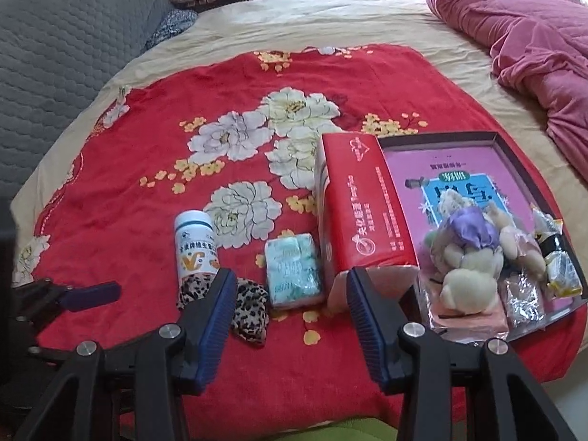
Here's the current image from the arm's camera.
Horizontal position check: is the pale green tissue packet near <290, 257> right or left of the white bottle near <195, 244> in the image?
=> right
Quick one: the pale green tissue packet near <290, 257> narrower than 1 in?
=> no
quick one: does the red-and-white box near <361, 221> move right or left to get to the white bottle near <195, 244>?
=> left
